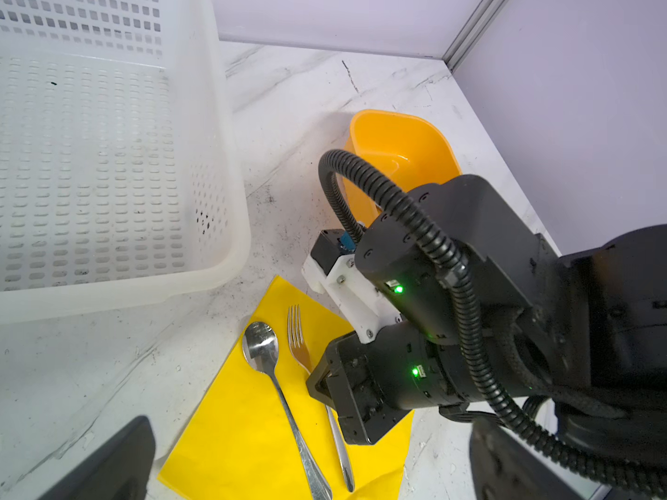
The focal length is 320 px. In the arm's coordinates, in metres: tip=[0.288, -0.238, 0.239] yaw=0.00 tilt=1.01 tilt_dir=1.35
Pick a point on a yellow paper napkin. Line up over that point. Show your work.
Yellow paper napkin: at (231, 467)
Spot straight below the gripper: (229, 444)
Gap right in the image ≈ 0.003 m
Gap up in the image ≈ -0.017 m
Image right, in the arm's axes = (cos(yaw), sin(yaw)) = (cos(0.00), sin(0.00)) = (1.000, 0.000)
Image up, in the arm's axes = (-sin(yaw), cos(yaw)) = (0.000, 1.000)
Move = gap right · image right + gap up · image up = 0.003 · (1.000, 0.000) + (-0.017) · (0.000, 1.000) = (0.003, -0.017) m
Target = tip + move = (0.288, -0.238) + (0.003, -0.017) = (0.291, -0.255) m
Distance to move = √(0.003² + (-0.017)²) = 0.017 m
Lined up to begin with (within 0.02 m)? 0.017 < 0.02, so yes
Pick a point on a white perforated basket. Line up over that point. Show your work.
White perforated basket: at (60, 183)
Spot straight below the gripper: (229, 444)
Gap right in the image ≈ -0.188 m
Gap up in the image ≈ 0.206 m
Image right, in the arm's axes = (cos(yaw), sin(yaw)) = (cos(0.00), sin(0.00)) = (1.000, 0.000)
Image up, in the arm's axes = (-sin(yaw), cos(yaw)) = (0.000, 1.000)
Move = gap right · image right + gap up · image up = -0.188 · (1.000, 0.000) + 0.206 · (0.000, 1.000) = (-0.188, 0.206) m
Target = tip + move = (0.288, -0.238) + (-0.188, 0.206) = (0.100, -0.032) m
Distance to move = √((-0.188)² + 0.206²) = 0.279 m
Lined up to begin with (within 0.02 m)? 0.279 ≥ 0.02, so no
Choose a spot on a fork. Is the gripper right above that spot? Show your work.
Fork: at (293, 314)
Spot straight below the gripper: (229, 444)
Gap right in the image ≈ 0.052 m
Gap up in the image ≈ 0.113 m
Image right, in the arm's axes = (cos(yaw), sin(yaw)) = (cos(0.00), sin(0.00)) = (1.000, 0.000)
Image up, in the arm's axes = (-sin(yaw), cos(yaw)) = (0.000, 1.000)
Move = gap right · image right + gap up · image up = 0.052 · (1.000, 0.000) + 0.113 · (0.000, 1.000) = (0.052, 0.113) m
Target = tip + move = (0.288, -0.238) + (0.052, 0.113) = (0.340, -0.125) m
Distance to move = √(0.052² + 0.113²) = 0.124 m
Lined up (within 0.02 m)? 0.124 ≥ 0.02, so no
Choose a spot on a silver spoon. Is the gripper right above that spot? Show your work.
Silver spoon: at (259, 337)
Spot straight below the gripper: (229, 444)
Gap right in the image ≈ 0.016 m
Gap up in the image ≈ 0.083 m
Image right, in the arm's axes = (cos(yaw), sin(yaw)) = (cos(0.00), sin(0.00)) = (1.000, 0.000)
Image up, in the arm's axes = (-sin(yaw), cos(yaw)) = (0.000, 1.000)
Move = gap right · image right + gap up · image up = 0.016 · (1.000, 0.000) + 0.083 · (0.000, 1.000) = (0.016, 0.083) m
Target = tip + move = (0.288, -0.238) + (0.016, 0.083) = (0.304, -0.155) m
Distance to move = √(0.016² + 0.083²) = 0.085 m
Lined up (within 0.02 m)? 0.085 ≥ 0.02, so no
